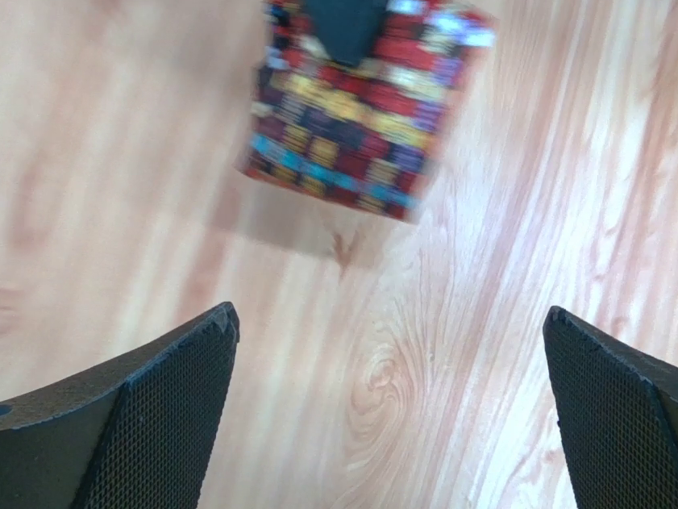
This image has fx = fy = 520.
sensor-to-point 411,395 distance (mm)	254
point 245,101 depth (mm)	272
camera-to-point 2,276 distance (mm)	271
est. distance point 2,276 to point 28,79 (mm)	100
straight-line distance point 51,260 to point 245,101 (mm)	123
